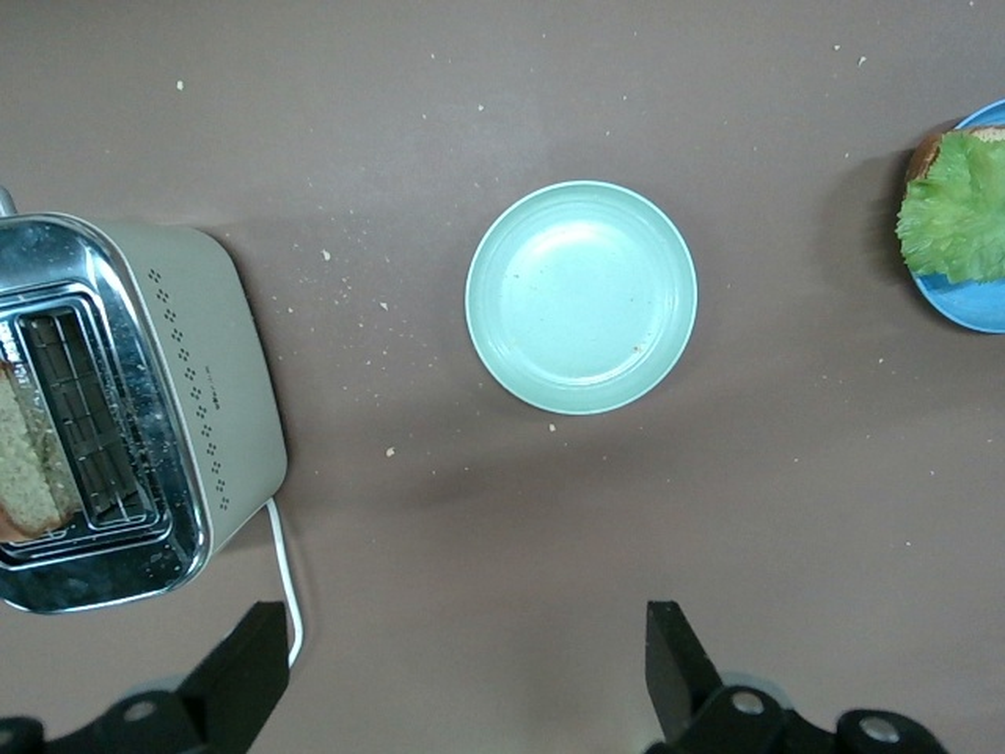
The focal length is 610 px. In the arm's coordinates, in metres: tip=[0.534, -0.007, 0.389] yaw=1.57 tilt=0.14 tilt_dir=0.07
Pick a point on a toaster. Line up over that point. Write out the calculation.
Toaster: pixel (131, 349)
Where the gripper would land: (491, 358)
Gap right in the picture ≈ -0.211 m
Gap up in the picture ≈ 0.040 m
Picture right, in the arm's axes = (cos(yaw), sin(yaw)) = (cos(1.57), sin(1.57)) = (0.001, 1.000)
Picture up, in the arm's axes = (-sin(yaw), cos(yaw)) = (-1.000, 0.001)
Move = gap right × picture right + gap up × picture up = -0.211 × (0.001, 1.000) + 0.040 × (-1.000, 0.001) = (-0.040, -0.211) m
Goal = tip + move = (0.534, -0.007) + (-0.040, -0.211) = (0.494, -0.218) m
Length of the move = √((-0.040)² + (-0.211)²) = 0.215 m
Lined up already (within 0.02 m)? 0.215 ≥ 0.02, so no
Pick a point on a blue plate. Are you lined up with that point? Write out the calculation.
Blue plate: pixel (581, 302)
Where the gripper would land: (491, 358)
Gap right in the picture ≈ 0.081 m
Gap up in the picture ≈ 0.046 m
Picture right, in the arm's axes = (cos(yaw), sin(yaw)) = (cos(1.57), sin(1.57)) = (0.001, 1.000)
Picture up, in the arm's axes = (-sin(yaw), cos(yaw)) = (-1.000, 0.001)
Move = gap right × picture right + gap up × picture up = 0.081 × (0.001, 1.000) + 0.046 × (-1.000, 0.001) = (-0.046, 0.081) m
Goal = tip + move = (0.534, -0.007) + (-0.046, 0.081) = (0.488, 0.074) m
Length of the move = √((-0.046)² + 0.081²) = 0.093 m
Lined up (within 0.02 m)? 0.093 ≥ 0.02, so no
